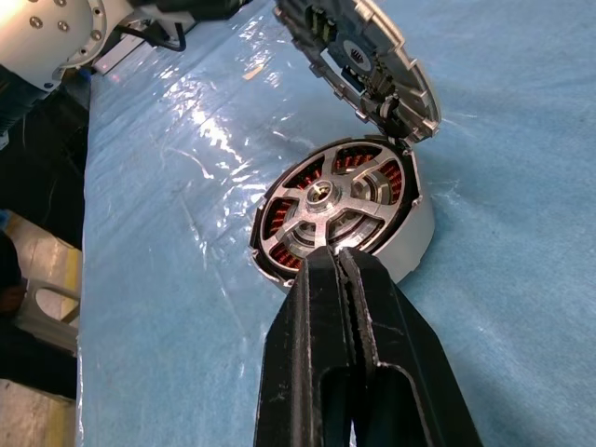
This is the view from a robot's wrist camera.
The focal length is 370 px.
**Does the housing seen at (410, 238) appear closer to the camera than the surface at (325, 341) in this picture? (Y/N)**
N

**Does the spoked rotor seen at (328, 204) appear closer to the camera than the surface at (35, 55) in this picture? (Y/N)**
Y

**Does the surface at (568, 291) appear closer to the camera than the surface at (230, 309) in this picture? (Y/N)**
Y

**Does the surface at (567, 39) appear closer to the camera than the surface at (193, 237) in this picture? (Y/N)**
Y

